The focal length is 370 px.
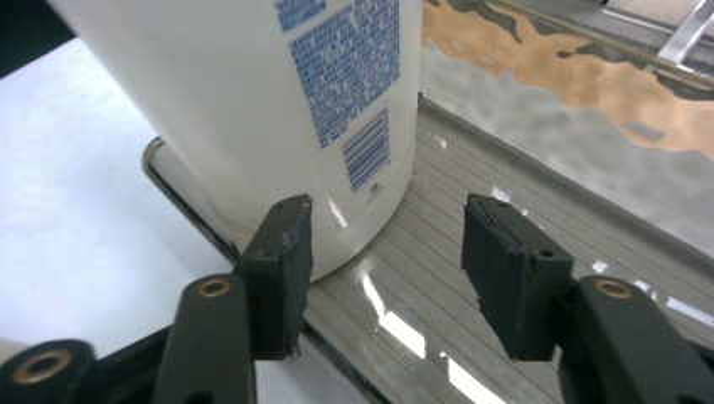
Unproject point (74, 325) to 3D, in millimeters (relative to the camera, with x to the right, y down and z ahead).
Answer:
(-137, 60, 177)

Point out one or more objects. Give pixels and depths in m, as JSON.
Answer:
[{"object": "ribbed metal tray", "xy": [507, 187], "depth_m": 0.195}, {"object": "white bottle", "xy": [255, 110], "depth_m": 0.086}, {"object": "barcode", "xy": [366, 150], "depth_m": 0.123}]

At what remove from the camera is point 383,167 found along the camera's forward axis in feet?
0.458

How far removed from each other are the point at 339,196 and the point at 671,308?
0.157 meters

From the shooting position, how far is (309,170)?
0.090 meters

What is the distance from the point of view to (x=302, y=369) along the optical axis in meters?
0.158

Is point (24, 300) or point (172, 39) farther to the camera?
point (24, 300)

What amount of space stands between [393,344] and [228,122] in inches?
4.69

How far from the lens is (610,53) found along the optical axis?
141 mm

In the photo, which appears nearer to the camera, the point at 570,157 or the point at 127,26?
the point at 127,26

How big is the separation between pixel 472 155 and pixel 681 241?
0.105 metres

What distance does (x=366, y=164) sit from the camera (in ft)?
0.417

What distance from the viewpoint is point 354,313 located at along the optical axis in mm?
167

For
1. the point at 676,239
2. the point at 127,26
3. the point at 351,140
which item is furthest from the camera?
the point at 676,239

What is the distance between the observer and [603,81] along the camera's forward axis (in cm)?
15.0

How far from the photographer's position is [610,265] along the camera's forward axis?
6.67 inches

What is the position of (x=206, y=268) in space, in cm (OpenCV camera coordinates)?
(-7.7, 3.4, 18.6)

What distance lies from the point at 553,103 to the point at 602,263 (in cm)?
7.9
